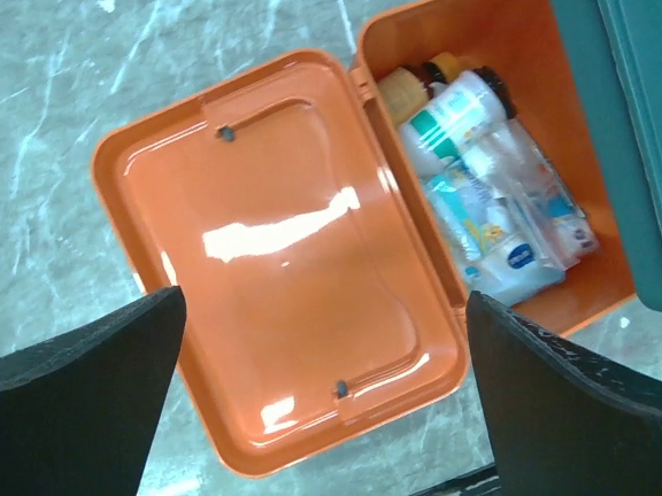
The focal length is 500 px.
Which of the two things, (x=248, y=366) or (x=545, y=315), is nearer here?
(x=248, y=366)

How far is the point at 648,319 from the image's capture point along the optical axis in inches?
17.21

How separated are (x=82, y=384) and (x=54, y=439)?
0.44 inches

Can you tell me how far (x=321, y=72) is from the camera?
292mm

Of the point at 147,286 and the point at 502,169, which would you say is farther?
the point at 502,169

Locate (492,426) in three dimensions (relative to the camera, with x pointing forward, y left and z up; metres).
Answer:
(0.122, -0.040, -0.044)

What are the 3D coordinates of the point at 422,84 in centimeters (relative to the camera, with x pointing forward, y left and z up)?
(36.8, -6.9, 12.3)

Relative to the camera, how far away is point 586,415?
75mm

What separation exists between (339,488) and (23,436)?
0.351 meters

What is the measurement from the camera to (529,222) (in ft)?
1.187

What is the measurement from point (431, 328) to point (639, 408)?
0.232m

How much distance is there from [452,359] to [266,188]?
0.496 ft

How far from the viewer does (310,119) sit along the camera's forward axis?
300mm

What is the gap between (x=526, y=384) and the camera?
0.100 metres

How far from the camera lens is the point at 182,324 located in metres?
0.148

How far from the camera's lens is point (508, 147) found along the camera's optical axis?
365 mm

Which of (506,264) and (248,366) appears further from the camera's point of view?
(506,264)

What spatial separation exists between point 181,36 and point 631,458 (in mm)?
408

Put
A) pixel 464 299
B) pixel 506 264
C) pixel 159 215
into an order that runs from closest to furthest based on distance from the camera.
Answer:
1. pixel 464 299
2. pixel 159 215
3. pixel 506 264

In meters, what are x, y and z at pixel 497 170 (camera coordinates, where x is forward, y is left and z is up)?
(0.359, -0.122, 0.057)

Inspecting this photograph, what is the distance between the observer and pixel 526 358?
0.326ft

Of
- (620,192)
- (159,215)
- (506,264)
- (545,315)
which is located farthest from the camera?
(506,264)

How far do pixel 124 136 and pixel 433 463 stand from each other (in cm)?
33.1
